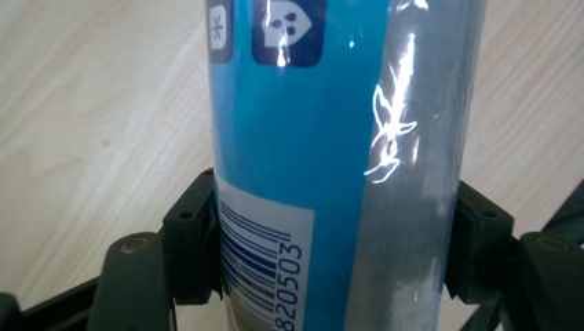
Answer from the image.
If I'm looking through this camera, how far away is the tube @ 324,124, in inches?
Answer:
2.1
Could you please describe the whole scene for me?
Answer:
A shiny, rounded package in blue and silvery grey sits between the black jaws of a gripper, with a partial barcode and white symbols on dark blue patches visible on it. Behind it is a pale surface with a wood-grain look, and a dark area shows at the lower right.
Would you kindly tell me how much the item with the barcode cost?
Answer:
The photo can't tell me its price.
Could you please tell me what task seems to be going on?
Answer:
Gripping a packaged item
